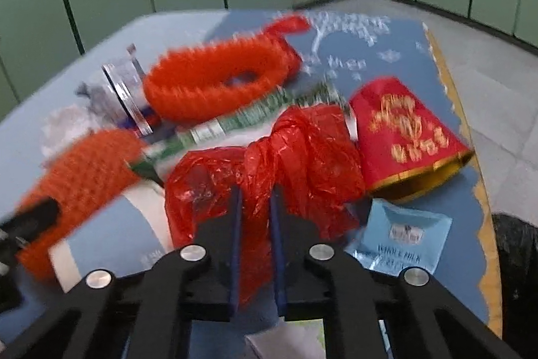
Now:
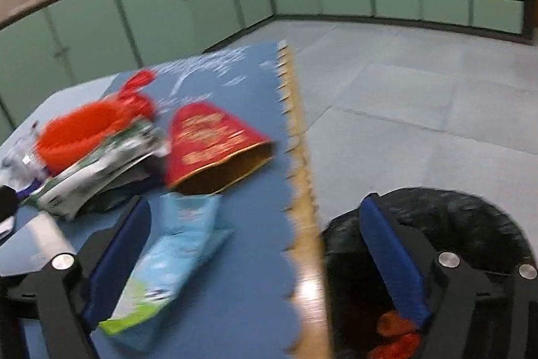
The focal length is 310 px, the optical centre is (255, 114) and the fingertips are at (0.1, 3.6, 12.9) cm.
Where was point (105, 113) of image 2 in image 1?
[258, 58]
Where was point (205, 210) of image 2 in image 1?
[429, 233]
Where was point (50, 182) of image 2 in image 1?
[176, 136]
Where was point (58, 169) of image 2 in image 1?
[177, 118]
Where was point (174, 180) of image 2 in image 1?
[379, 178]
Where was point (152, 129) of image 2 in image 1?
[339, 98]
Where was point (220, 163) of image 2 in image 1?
[431, 169]
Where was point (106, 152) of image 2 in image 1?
[276, 114]
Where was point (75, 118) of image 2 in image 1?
[211, 55]
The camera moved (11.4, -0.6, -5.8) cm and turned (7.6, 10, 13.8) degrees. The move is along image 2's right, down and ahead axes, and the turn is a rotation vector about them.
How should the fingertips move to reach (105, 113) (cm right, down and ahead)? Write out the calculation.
Match in image 1: (258, 58)
Lens distortion: too large to triangulate
Depth by eye ≈ 30.2 cm
Right of the camera ≈ -16.0 cm
Down from the camera ≈ -0.1 cm
Offset = (right, down, depth) − fingertips = (-16.0, -0.1, 30.2) − (0.1, 3.6, 12.9) = (-16.1, -3.7, 17.3) cm
Would the fingertips close on that exact spot? no
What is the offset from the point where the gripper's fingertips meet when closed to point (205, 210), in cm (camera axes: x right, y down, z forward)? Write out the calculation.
Match in image 1: (429, 233)
Lens distortion: too large to triangulate
Depth by eye ≈ 19.6 cm
Right of the camera ≈ -3.3 cm
Down from the camera ≈ 6.3 cm
Offset = (right, down, depth) − fingertips = (-3.3, 6.3, 19.6) − (0.1, 3.6, 12.9) = (-3.4, 2.7, 6.7) cm
Would the fingertips close on that exact spot? no
